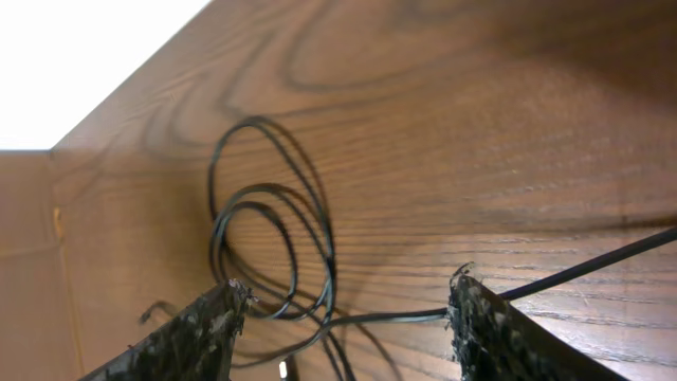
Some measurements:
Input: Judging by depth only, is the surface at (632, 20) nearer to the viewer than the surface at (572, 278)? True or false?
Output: True
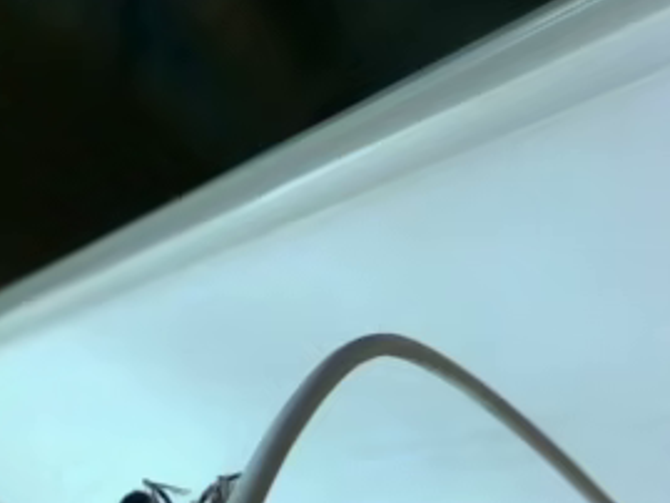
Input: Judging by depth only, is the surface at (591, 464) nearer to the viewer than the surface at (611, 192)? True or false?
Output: False
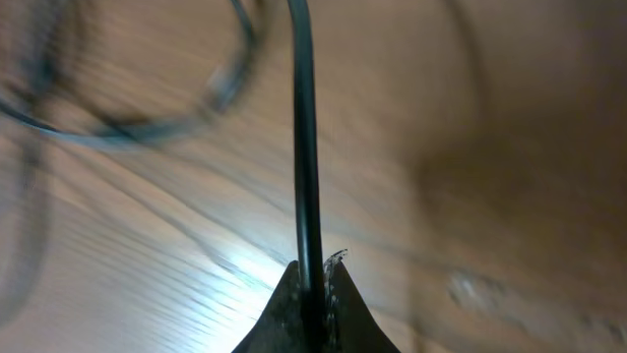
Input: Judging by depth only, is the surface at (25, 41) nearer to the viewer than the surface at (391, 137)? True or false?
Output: False
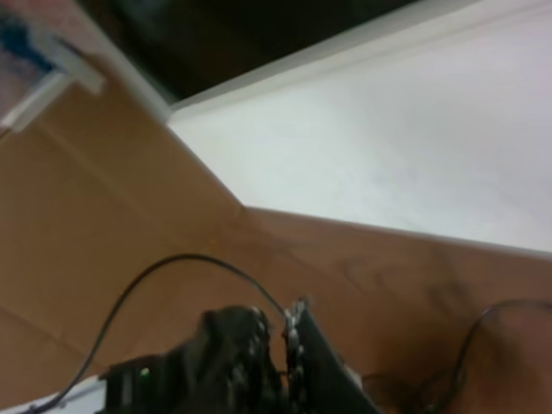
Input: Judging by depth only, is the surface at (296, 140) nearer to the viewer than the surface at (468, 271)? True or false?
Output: False
